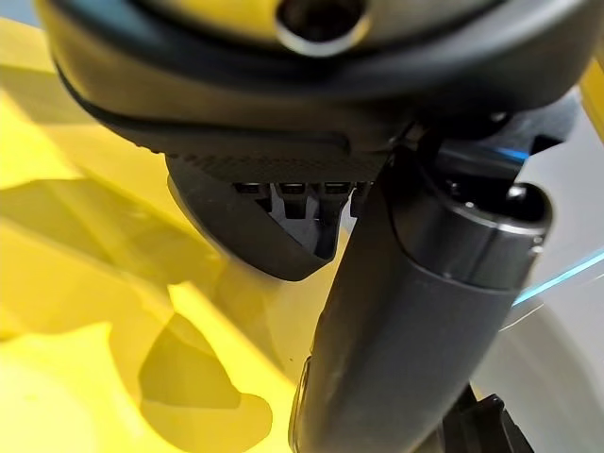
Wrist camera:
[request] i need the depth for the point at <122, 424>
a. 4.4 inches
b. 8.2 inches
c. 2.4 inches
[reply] a
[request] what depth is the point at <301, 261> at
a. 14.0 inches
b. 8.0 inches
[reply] b
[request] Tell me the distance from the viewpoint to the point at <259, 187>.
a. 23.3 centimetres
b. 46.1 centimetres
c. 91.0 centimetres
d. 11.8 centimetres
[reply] d
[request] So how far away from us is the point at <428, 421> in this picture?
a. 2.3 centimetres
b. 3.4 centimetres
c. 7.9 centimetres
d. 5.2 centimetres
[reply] c
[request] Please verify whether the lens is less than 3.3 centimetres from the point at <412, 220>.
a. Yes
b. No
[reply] b
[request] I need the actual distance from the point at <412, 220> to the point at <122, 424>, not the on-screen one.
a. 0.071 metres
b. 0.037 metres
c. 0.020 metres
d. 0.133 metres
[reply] d
